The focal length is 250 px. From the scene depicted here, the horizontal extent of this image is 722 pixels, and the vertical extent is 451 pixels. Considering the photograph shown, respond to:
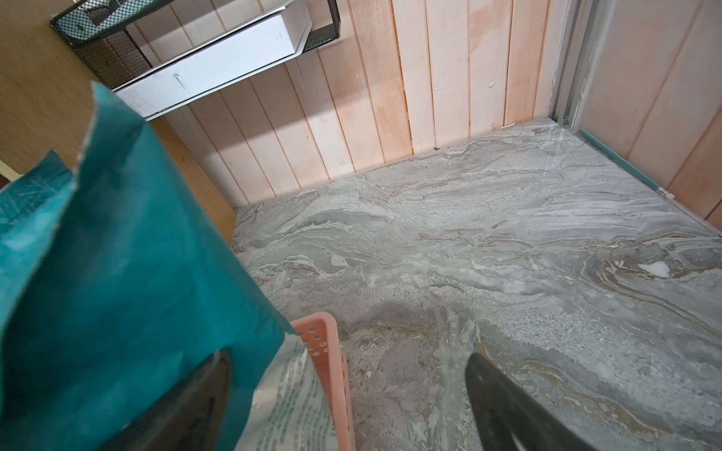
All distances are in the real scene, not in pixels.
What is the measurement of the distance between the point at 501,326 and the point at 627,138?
34.9 cm

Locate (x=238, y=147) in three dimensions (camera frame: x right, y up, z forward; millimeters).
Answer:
(-227, 146, 529)

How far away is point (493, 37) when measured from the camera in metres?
0.420

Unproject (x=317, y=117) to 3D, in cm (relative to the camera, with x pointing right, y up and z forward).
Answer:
(-5.7, 19.3, 49.5)

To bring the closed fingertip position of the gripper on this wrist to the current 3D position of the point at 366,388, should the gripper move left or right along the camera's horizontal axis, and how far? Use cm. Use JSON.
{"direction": "right", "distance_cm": 2.0}

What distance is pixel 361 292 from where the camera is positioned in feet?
1.163

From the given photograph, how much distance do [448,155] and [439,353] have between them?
363mm

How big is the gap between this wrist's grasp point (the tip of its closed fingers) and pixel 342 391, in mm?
133

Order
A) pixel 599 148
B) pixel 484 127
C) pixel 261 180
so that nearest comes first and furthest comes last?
pixel 599 148 < pixel 484 127 < pixel 261 180

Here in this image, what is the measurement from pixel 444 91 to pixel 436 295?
0.355m

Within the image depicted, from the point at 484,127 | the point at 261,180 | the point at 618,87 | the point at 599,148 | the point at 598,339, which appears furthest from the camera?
the point at 261,180

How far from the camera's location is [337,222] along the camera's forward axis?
0.475 metres

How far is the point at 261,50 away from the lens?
29.7cm

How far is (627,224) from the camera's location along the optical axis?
0.301m

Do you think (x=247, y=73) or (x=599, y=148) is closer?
(x=247, y=73)

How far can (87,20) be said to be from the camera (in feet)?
0.961

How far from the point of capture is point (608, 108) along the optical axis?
1.286ft

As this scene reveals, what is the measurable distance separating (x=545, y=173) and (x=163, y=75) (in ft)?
1.805

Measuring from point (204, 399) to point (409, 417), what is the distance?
23.2 centimetres

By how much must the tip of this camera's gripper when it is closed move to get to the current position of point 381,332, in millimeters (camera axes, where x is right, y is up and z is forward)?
(42, -74, 212)

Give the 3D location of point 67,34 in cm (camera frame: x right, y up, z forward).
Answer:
(-32.8, 20.7, 29.5)

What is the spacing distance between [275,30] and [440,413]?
0.409 metres

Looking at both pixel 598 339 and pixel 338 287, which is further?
pixel 338 287

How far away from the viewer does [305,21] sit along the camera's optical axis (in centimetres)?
34.0

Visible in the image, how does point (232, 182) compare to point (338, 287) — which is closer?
point (338, 287)

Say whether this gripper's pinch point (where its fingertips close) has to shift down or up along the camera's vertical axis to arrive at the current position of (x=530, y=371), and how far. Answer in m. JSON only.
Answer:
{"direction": "down", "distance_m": 0.080}

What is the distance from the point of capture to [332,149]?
53.6 centimetres
